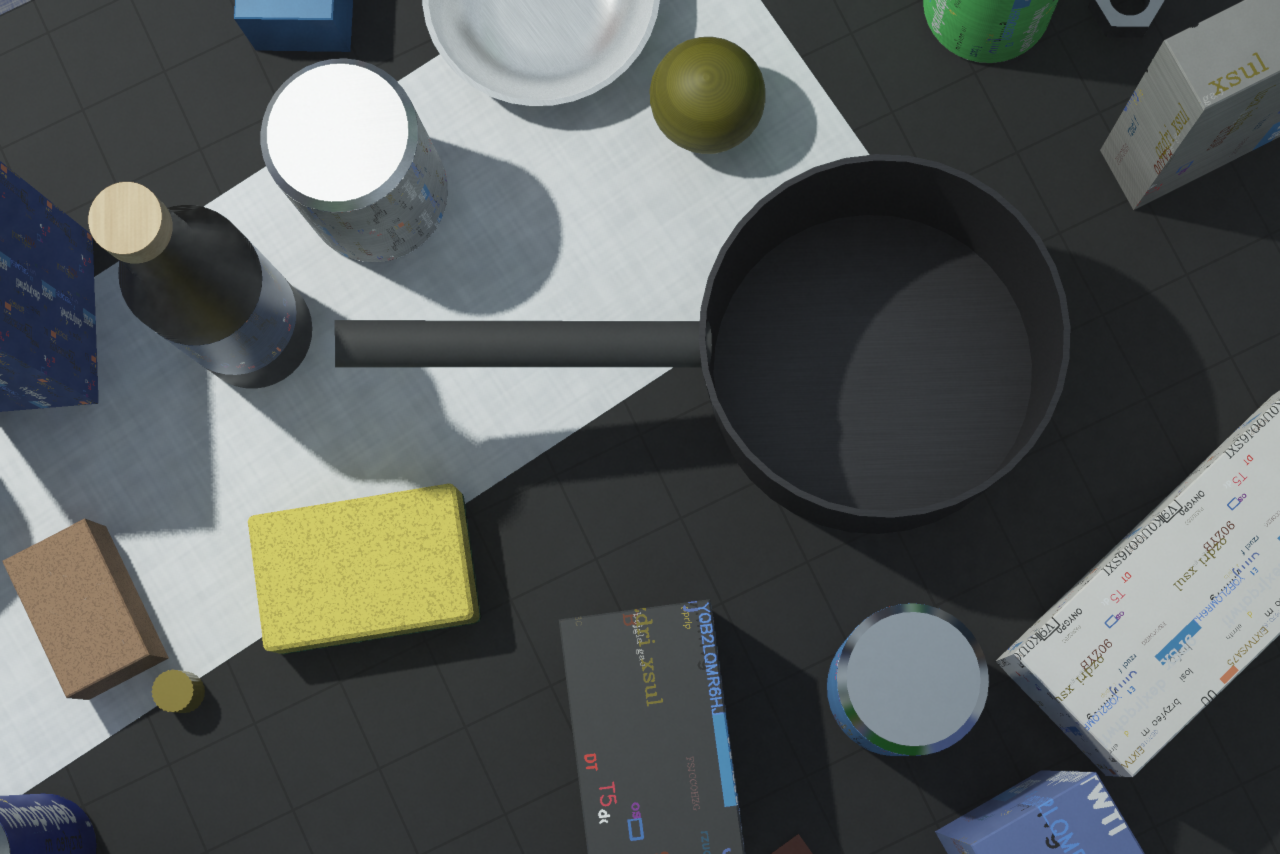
What is the direct line distance between the surface at [1011, 788] and the sponge at pixel [363, 569]? Tell me briefly.
0.331 m or so.

What's the z-distance of the can at pixel [355, 159] from the camera? Answer in a sentence.
That's 0.991 m.

Can you estimate how far the cap at pixel [178, 691] is from the bottle at pixel [203, 286]? Answer in a sentence.
The distance is about 0.225 m.

